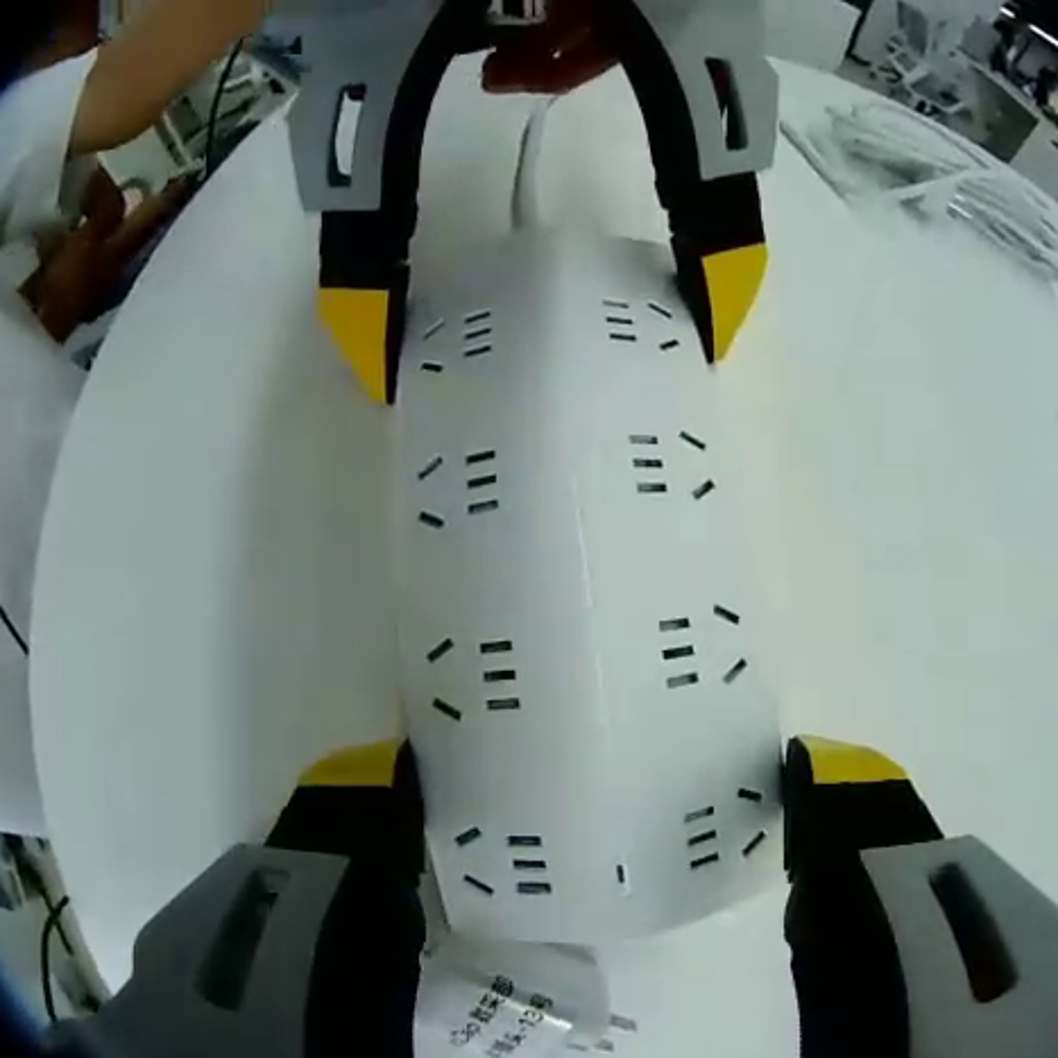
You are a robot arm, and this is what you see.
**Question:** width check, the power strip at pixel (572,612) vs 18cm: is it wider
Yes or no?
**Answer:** No

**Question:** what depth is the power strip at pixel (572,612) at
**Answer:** 4.1in

